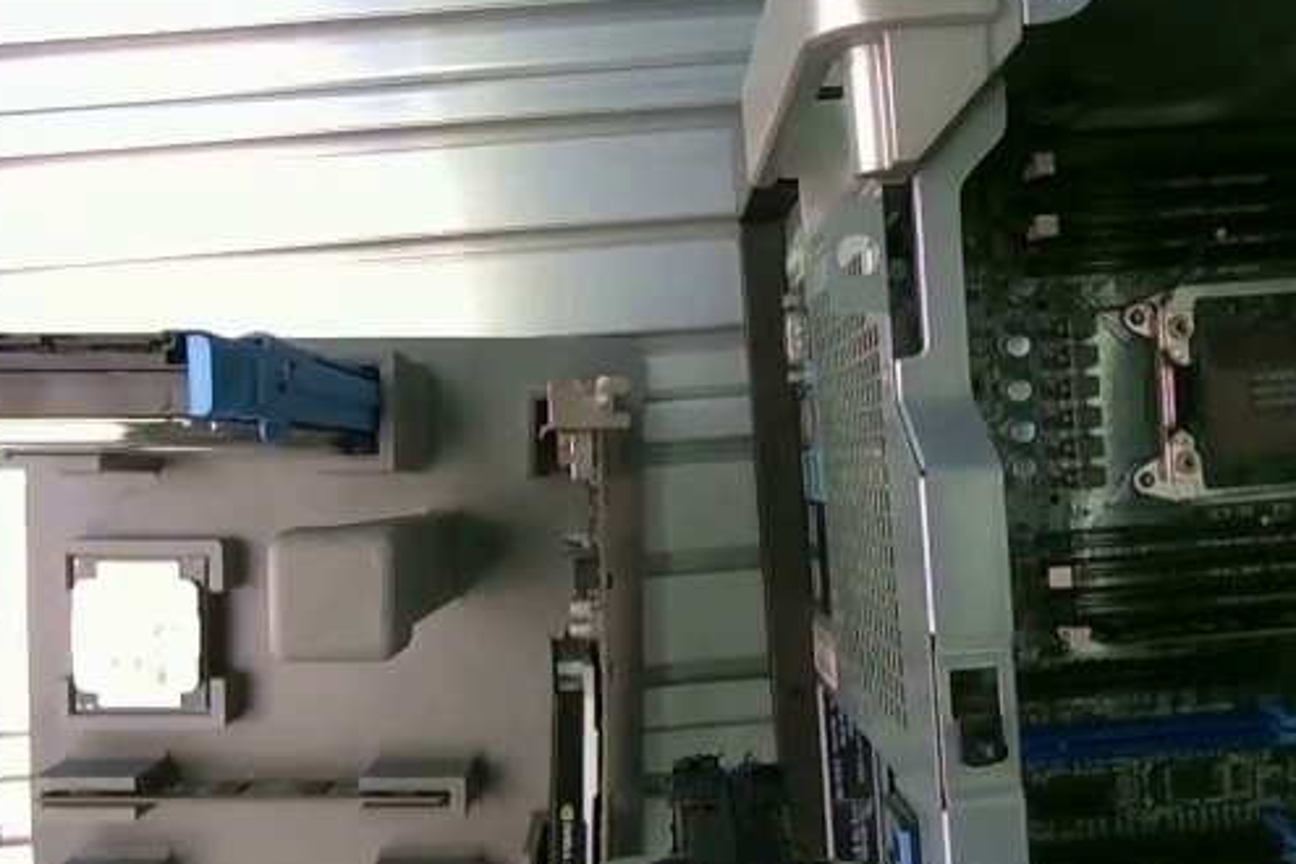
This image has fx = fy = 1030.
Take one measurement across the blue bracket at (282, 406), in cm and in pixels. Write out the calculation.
Actual size ≈ 2.3 cm
Edge pixels: (281, 441), (285, 345)
Size in the image = √((285 - 281)² + (441 - 345)²) = 96 px
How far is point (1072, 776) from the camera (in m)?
0.357
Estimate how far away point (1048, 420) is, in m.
0.350
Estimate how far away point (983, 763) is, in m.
0.202
